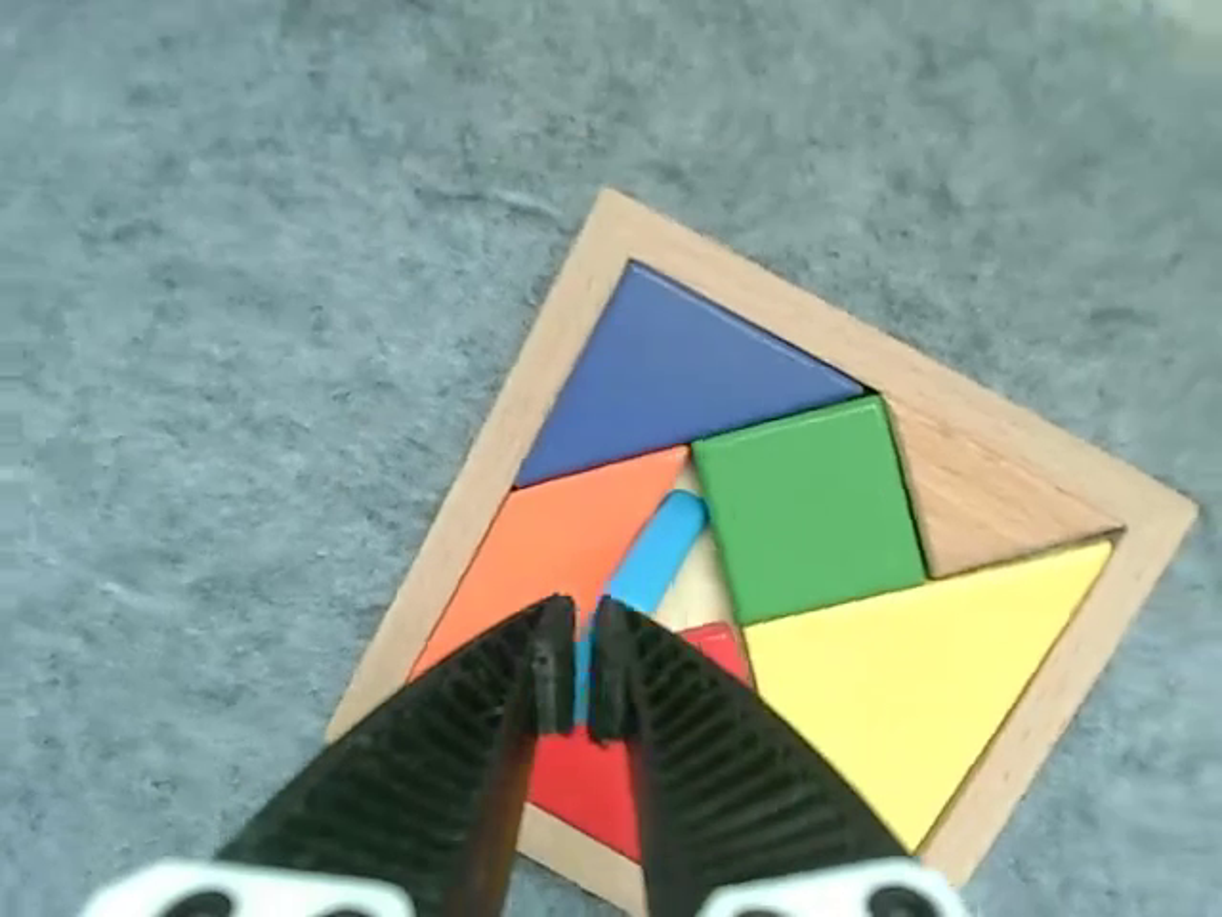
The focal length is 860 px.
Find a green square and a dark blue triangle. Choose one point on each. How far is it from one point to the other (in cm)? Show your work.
Green square: pixel (810, 507), depth ≈ 15.8 cm
Dark blue triangle: pixel (669, 363), depth ≈ 16.0 cm
Gap in the image plane ≈ 3.7 cm
Depth gap = 16.0 − 15.8 = 0.2 cm
Straight-line distance = √(gap in the image plane² + depth gap²) = √(3.7² + 0.2²) = 3.7 cm
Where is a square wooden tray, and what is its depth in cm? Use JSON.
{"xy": [606, 224], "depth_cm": 16.0}
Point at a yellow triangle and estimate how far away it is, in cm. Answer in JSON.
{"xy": [919, 667], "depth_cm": 16.0}
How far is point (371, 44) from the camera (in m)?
0.168
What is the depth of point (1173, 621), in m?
0.165
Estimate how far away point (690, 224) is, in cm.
16.6
